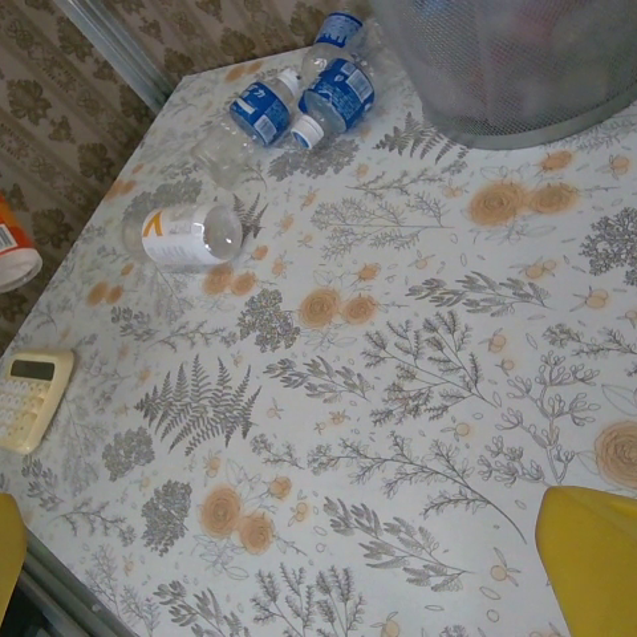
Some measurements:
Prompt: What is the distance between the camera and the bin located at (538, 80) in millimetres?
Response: I'd say 380 millimetres.

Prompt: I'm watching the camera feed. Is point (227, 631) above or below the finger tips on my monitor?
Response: In the photo, point (227, 631) is below the finger tips.

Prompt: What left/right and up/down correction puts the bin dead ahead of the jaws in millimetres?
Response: You'd go 197 millimetres right and 71 millimetres up.

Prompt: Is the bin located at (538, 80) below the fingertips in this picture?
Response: No.

